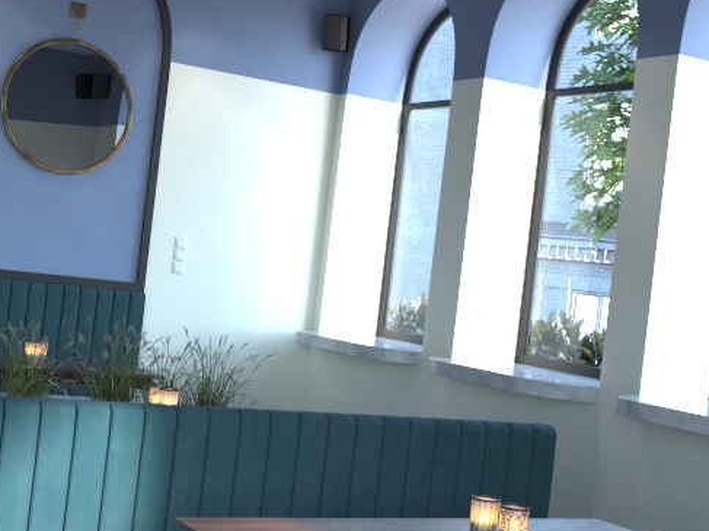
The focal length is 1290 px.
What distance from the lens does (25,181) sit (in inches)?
317

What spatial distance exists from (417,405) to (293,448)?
12.3ft

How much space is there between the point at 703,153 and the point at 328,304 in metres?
3.37

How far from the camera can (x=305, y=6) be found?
29.5ft

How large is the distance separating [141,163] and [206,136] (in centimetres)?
50

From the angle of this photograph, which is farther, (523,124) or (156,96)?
(156,96)

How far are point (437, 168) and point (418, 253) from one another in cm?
61

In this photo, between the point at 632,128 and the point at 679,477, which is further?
the point at 632,128

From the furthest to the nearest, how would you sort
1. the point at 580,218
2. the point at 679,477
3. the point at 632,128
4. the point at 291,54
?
the point at 291,54, the point at 580,218, the point at 632,128, the point at 679,477

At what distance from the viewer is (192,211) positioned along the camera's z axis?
8.64 metres

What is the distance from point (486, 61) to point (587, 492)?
104 inches

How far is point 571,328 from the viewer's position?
7542 millimetres

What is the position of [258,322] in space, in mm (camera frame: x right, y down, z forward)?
(-666, 393, 8936)

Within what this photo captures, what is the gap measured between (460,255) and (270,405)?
2071mm

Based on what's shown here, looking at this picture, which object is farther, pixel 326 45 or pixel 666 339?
pixel 326 45

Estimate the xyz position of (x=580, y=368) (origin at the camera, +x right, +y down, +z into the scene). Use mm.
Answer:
(1292, 592, 7412)

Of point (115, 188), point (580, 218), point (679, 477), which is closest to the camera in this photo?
point (679, 477)

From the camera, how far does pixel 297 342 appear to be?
28.5 ft

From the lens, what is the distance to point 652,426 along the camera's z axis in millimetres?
6216

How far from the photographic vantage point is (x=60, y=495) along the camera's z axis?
12.6 feet

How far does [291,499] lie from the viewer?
4.27 meters

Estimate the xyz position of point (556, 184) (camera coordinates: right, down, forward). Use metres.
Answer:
(1.22, -0.49, 7.79)

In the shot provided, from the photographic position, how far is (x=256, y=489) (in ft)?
13.7
